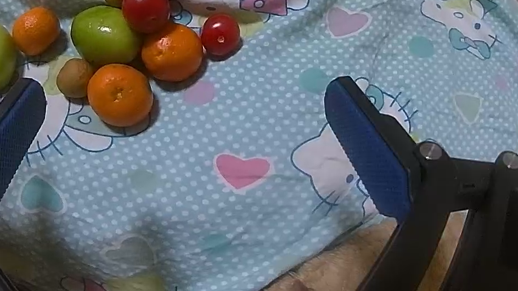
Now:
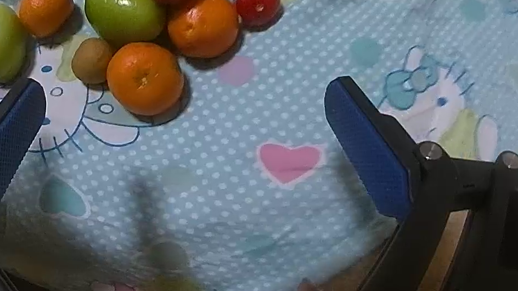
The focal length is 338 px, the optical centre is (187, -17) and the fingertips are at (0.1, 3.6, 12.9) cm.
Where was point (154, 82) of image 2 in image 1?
[128, 97]
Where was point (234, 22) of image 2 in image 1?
[198, 51]
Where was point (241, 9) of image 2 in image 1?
[205, 40]
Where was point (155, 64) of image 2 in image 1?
[129, 82]
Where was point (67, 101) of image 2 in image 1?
[50, 111]
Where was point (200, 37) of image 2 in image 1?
[168, 62]
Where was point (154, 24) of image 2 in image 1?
[130, 49]
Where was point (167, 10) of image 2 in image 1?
[142, 38]
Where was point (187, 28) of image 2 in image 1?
[158, 54]
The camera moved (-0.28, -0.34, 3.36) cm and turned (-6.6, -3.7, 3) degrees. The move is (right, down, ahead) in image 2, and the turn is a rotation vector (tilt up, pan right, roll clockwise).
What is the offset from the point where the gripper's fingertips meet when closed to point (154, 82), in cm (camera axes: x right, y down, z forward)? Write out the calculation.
Match in image 1: (128, 97)
Lens distortion: too large to triangulate
Depth by eye: about 16.6 cm
Right of the camera: about -1.7 cm
Down from the camera: about 5.1 cm
Offset = (right, down, depth) - fingertips = (-1.7, 5.1, 16.6) - (0.1, 3.6, 12.9) = (-1.8, 1.5, 3.7) cm
Would the fingertips close on that exact spot? no
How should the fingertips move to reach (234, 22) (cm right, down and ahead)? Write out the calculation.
Match in image 1: (198, 51)
Lens distortion: small
Without the rotation = (198, 51) rotated by (6.6, 3.7, -3) degrees = (222, 10)
Disparity in x = 222 - 234 = -12 px
Pixels from centre = 222 - 187 = 35 px
Depth = (focal length * move right - pixels from centre * move ahead) / disparity = (338 * (-0.28) - 35 * 3.36) / (-12) = (-94.64 - 117.6) / (-12) = -212.24 / (-12) = 17.7 cm
Right of the camera = (x - centre x) * depth / focal length = (234 - 187) * 17.7 / 338 = 2.5 cm
Down from the camera = (y - centre y) * depth / focal length = (22 - (-17)) * 17.7 / 338 = 2.0 cm
Offset = (right, down, depth) - fingertips = (2.5, 2.0, 17.7) - (0.1, 3.6, 12.9) = (2.4, -1.6, 4.8) cm
Would the fingertips close on that exact spot? no
